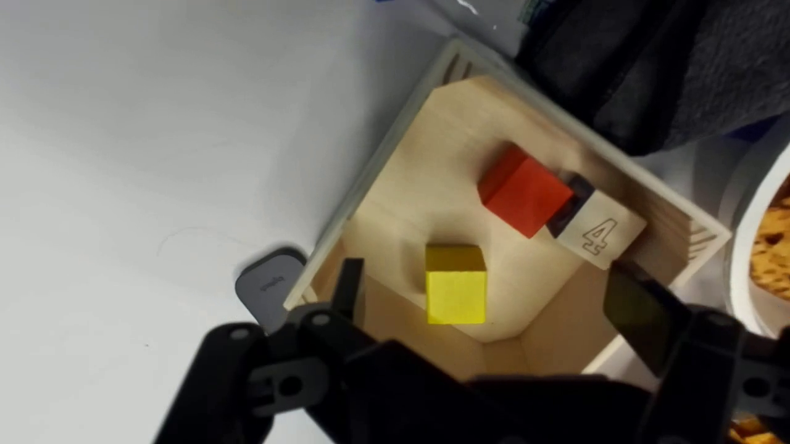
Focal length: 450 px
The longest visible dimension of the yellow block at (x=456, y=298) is 4 cm.
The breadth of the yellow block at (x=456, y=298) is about 3 cm.
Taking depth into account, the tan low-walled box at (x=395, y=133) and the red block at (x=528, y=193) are 7 cm apart.
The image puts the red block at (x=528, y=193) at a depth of 20 cm.
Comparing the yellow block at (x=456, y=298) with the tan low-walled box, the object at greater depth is the yellow block.
